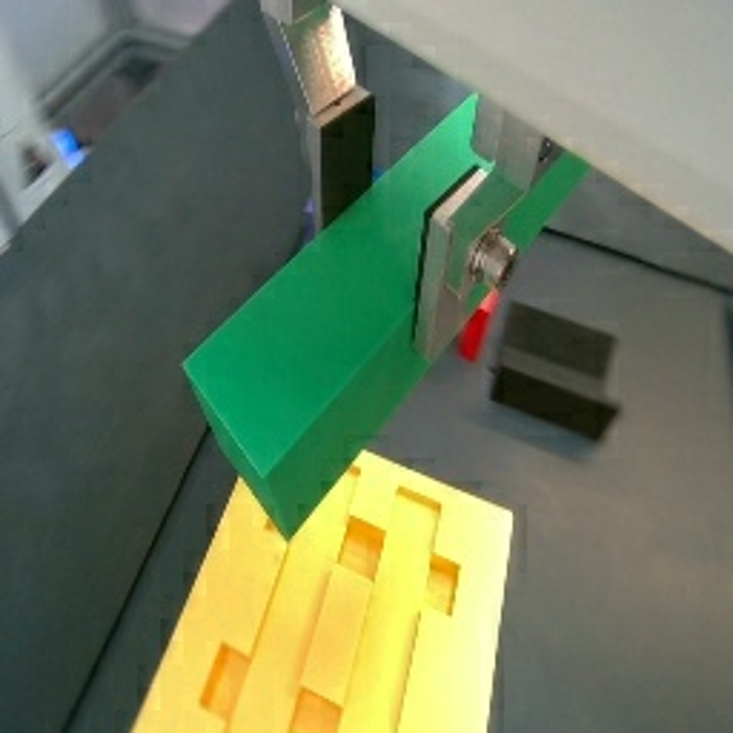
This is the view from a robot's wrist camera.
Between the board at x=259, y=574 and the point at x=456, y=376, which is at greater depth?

The point at x=456, y=376.

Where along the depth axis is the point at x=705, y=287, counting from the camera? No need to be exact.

Roughly 22 inches.

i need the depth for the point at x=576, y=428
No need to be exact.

Roughly 18 inches.

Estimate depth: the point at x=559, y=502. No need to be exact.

Roughly 17 inches.

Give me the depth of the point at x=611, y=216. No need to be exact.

Roughly 23 inches.

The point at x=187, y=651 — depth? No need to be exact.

Roughly 13 inches.

